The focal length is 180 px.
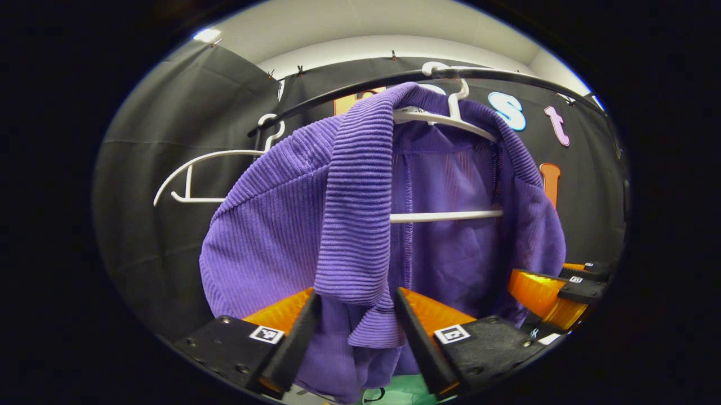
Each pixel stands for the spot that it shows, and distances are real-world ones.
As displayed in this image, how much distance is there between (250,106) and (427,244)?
3.202 ft

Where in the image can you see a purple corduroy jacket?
(270, 225)

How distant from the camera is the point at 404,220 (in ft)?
0.389

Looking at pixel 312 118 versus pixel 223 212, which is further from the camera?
pixel 312 118

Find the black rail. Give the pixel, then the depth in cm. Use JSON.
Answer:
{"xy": [338, 93], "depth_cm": 21.0}

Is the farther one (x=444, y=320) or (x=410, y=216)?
(x=410, y=216)

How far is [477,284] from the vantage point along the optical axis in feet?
0.559

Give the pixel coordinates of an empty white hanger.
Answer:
(189,167)

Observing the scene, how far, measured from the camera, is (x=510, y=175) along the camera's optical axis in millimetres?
132

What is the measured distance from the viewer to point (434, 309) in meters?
0.085

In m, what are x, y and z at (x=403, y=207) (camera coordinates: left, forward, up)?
(-0.042, 0.169, -0.002)

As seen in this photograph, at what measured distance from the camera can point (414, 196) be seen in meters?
0.169

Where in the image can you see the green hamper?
[405,391]

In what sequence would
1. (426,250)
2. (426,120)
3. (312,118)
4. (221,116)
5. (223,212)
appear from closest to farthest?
(223,212), (426,120), (426,250), (221,116), (312,118)

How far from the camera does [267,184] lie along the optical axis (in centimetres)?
10.8

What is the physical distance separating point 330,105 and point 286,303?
931 mm

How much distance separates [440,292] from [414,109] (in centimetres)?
22.7

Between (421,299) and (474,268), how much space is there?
0.376 feet

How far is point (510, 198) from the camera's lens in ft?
0.448

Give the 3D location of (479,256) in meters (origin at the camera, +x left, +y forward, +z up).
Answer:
(-0.139, 0.168, -0.068)

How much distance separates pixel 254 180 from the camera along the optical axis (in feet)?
0.354
